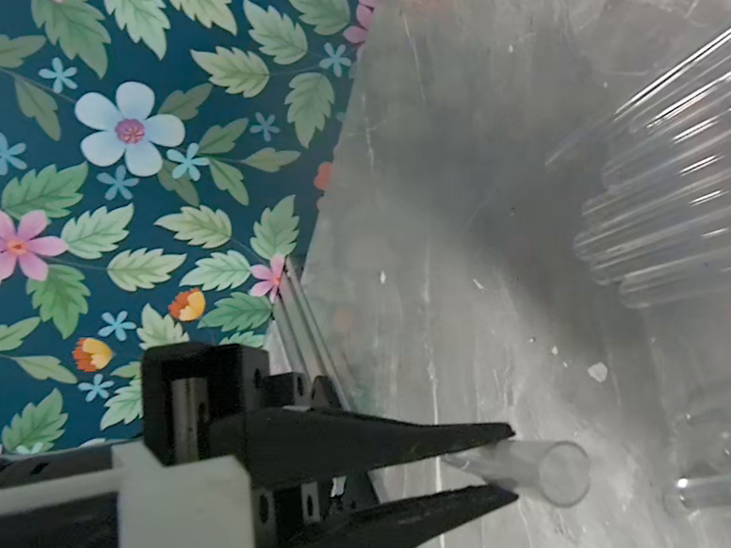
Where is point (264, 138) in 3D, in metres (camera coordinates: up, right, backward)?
(0.137, -0.098, -0.745)

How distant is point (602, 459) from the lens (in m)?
0.271

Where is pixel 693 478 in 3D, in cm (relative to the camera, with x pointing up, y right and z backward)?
(-7.5, 12.5, -22.1)

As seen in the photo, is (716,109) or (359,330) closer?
(716,109)

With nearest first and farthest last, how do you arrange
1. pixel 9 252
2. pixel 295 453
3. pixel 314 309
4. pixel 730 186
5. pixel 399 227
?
pixel 295 453, pixel 730 186, pixel 399 227, pixel 314 309, pixel 9 252

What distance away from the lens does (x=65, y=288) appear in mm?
785

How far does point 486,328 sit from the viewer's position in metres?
0.378

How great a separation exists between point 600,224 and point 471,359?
12.9cm

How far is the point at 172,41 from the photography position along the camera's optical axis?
27.32 inches

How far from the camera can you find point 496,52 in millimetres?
409

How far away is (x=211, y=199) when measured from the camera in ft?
2.510

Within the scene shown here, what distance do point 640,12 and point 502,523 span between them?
0.258m

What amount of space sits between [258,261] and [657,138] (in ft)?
1.955

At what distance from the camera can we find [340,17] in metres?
0.702

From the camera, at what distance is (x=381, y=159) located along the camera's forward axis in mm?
573

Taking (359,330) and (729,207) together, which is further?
(359,330)

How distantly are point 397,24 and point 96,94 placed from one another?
30.6 centimetres

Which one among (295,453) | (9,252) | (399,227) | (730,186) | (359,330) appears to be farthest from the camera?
(9,252)

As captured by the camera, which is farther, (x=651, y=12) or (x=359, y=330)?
(x=359, y=330)

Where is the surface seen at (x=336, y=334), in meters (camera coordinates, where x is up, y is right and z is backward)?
(-0.052, -0.018, -0.616)

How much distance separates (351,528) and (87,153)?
613mm

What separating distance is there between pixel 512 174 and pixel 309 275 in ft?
1.241

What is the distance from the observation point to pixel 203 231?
0.779m
